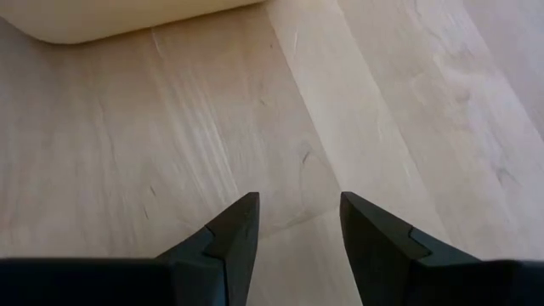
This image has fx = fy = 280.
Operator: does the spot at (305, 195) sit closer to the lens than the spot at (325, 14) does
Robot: yes
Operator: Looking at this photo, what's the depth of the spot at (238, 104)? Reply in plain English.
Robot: It's 13.7 centimetres away.
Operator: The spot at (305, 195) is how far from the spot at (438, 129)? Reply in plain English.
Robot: Best guess: 8.9 centimetres.
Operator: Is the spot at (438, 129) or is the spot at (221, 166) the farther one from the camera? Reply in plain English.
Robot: The spot at (438, 129) is further.
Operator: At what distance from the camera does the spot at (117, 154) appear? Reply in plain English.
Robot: The depth is 12.0 centimetres.
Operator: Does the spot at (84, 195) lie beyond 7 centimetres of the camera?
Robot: yes
